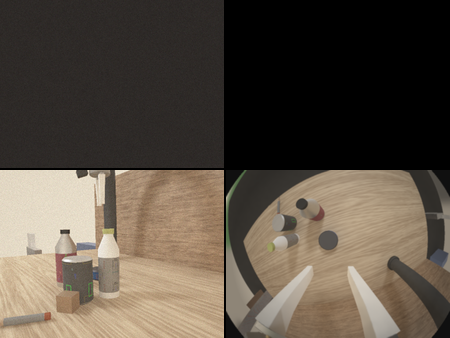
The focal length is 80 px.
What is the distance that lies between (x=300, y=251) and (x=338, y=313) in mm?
427

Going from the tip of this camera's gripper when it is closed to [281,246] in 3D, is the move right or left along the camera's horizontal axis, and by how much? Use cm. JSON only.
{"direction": "left", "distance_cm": 18.7}

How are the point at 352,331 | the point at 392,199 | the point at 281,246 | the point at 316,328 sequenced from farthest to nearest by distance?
the point at 316,328, the point at 392,199, the point at 352,331, the point at 281,246

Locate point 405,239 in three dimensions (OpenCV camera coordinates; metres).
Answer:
(0.414, -0.090, 0.346)

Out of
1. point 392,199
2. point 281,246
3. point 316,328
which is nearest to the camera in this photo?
point 281,246

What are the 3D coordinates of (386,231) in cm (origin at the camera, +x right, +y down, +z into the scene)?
(25.2, -11.6, 33.7)

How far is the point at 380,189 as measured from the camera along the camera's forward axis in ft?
0.86

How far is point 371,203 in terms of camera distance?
297 mm

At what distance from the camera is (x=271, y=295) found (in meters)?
0.52

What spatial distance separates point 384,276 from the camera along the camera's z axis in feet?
1.39

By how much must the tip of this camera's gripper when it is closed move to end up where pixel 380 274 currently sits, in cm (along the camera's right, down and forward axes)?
(27.0, 10.3, 30.8)

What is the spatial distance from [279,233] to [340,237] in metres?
0.34

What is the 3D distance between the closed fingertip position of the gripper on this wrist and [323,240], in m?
0.23

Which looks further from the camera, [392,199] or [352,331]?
[392,199]

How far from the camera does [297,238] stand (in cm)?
32.8

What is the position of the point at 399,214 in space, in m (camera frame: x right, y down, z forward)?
(0.345, -0.220, 0.303)

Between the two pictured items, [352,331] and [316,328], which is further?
[316,328]

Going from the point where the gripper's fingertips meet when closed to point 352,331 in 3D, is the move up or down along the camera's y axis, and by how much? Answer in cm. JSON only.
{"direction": "down", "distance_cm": 36.3}

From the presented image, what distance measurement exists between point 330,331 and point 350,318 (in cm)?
14.1

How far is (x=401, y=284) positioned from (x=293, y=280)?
1.957ft

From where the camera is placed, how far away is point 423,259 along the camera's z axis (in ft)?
1.27

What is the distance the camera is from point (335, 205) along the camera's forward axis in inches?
12.00

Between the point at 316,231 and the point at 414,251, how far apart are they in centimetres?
65.6

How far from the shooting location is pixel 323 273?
41.3 centimetres

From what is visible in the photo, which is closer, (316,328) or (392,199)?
(392,199)

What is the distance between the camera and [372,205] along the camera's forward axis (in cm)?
29.9

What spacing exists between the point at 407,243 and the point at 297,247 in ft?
2.14
